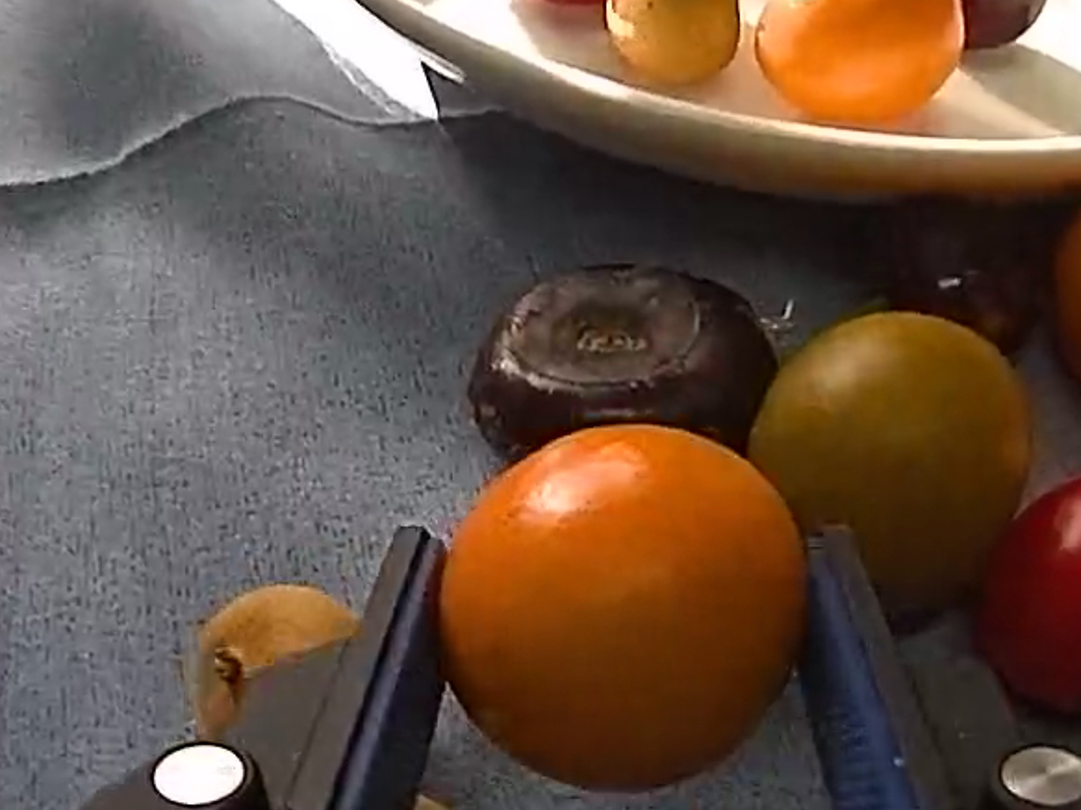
Does reaching the orange at pixel (625, 582) with the camera take a longer move than reaching the dark wrinkled passion fruit at pixel (594, 347)?
Options: no | yes
no
To stretch a string straight from the camera to one object, which needs the shorter string, the dark wrinkled passion fruit at pixel (594, 347) or the orange at pixel (625, 582)?
Options: the orange | the dark wrinkled passion fruit
the orange
Turn the image a quarter turn counterclockwise. Which of the orange at pixel (625, 582) or the dark wrinkled passion fruit at pixel (594, 347) would then be further left?
Options: the orange | the dark wrinkled passion fruit
the dark wrinkled passion fruit
